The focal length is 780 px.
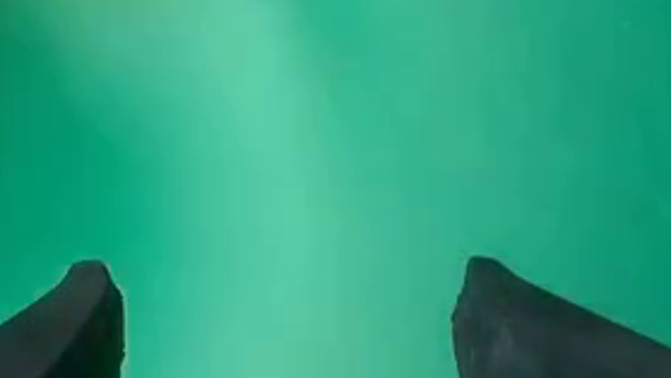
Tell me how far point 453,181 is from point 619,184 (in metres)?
0.040

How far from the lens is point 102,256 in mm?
217

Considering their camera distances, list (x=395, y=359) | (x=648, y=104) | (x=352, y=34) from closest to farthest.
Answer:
(x=395, y=359) < (x=648, y=104) < (x=352, y=34)

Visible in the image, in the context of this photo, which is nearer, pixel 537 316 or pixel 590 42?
pixel 537 316

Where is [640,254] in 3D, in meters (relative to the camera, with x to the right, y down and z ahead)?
(0.070, 0.015, 0.194)

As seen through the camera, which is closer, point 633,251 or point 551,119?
point 633,251

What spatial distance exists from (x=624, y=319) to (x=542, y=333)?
0.352 feet

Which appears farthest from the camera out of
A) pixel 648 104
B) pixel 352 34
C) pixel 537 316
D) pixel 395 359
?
pixel 352 34

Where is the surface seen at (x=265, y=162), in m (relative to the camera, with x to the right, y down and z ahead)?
(-0.021, -0.008, 0.228)

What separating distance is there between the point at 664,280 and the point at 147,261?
12.8 cm

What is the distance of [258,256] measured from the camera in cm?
20.9

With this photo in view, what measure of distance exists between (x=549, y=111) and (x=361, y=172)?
0.175 feet

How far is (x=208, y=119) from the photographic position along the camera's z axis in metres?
0.243

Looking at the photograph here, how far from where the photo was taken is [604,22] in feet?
0.786

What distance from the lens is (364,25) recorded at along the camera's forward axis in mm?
256

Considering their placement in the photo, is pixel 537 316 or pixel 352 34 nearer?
pixel 537 316

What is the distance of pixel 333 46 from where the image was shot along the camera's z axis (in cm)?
25.3

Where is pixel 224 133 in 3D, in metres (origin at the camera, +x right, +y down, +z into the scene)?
(-0.035, -0.017, 0.238)

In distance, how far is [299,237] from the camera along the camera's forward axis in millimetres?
211

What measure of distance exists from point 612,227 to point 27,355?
0.519ft

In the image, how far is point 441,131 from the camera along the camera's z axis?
8.87 inches

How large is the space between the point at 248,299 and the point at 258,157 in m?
0.047

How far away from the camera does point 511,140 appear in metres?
0.219
